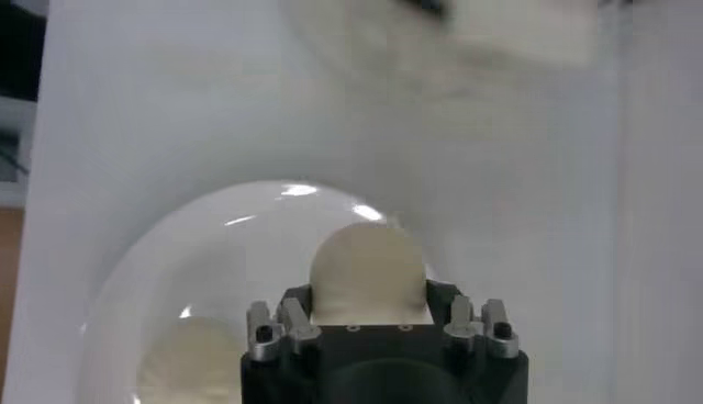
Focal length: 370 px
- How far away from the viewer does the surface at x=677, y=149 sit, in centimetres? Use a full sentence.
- The z-distance from the camera to the surface at x=677, y=149 is 40.1 cm.
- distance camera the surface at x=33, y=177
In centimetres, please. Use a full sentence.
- Along the camera's viewing axis, the surface at x=33, y=177 is 29.5 cm out.
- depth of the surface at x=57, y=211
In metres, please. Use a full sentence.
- The estimated depth of the surface at x=57, y=211 from the camera is 0.298 m.
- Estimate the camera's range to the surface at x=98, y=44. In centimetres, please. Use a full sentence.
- In this image, the depth of the surface at x=98, y=44 is roughly 30.9 cm.
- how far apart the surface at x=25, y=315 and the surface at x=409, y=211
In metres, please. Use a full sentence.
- The 3D distance between the surface at x=25, y=315 and the surface at x=409, y=211 comes to 0.339 m.
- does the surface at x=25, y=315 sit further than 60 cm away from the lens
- Nope.
